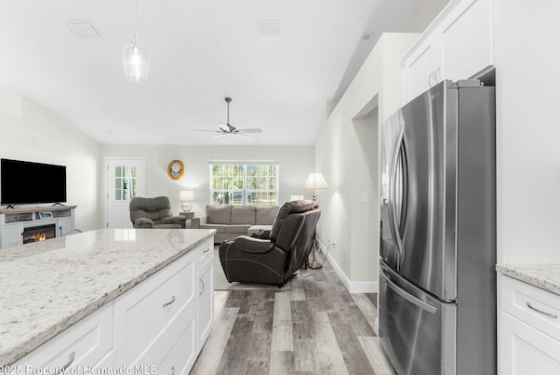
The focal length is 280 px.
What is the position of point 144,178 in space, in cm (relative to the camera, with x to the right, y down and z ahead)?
(-354, -24, 734)

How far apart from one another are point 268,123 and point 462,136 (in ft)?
16.8

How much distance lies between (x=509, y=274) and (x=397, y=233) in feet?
1.95

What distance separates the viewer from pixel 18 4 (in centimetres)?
327

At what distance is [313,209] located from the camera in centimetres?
363

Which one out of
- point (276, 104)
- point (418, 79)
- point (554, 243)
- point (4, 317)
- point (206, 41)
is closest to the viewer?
point (4, 317)

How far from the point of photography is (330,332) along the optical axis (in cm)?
223

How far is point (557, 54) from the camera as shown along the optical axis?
118 cm

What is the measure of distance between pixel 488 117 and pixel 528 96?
0.16 m

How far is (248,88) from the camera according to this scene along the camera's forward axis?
4853mm

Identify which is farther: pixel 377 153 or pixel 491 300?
pixel 377 153

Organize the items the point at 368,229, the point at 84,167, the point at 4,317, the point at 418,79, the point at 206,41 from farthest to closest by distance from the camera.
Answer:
the point at 84,167 > the point at 206,41 > the point at 368,229 > the point at 418,79 > the point at 4,317

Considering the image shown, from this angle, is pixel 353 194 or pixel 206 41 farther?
pixel 206 41

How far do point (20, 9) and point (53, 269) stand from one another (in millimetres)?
4006

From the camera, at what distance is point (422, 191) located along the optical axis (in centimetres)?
143

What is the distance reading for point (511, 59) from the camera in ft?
3.96

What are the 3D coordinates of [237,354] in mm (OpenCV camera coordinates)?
(-294, 1161, 1933)

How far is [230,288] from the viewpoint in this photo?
324 centimetres

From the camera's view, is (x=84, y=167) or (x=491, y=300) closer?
(x=491, y=300)

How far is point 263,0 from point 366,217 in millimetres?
2678

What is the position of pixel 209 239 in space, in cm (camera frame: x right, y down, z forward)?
(-54, 40, 216)

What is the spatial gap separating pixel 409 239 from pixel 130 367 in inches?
55.6

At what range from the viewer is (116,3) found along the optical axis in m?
3.22
